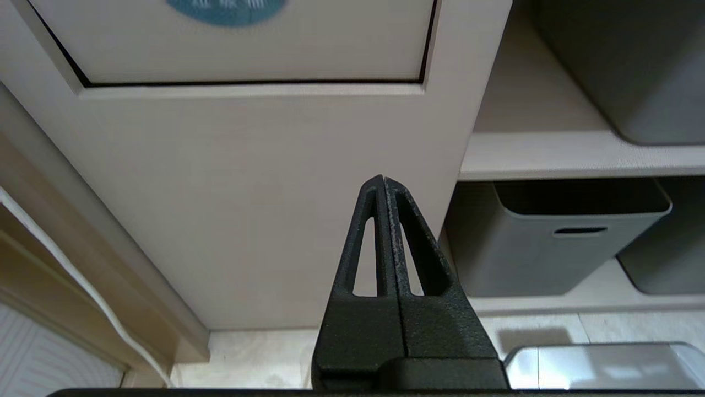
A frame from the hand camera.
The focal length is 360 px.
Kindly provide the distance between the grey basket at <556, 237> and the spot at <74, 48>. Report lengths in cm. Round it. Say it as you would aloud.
Sixty-three centimetres.

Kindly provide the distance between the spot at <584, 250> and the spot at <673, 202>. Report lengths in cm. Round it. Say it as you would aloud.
Twenty-two centimetres.

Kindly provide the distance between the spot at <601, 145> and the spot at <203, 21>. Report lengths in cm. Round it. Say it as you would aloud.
Forty-six centimetres.

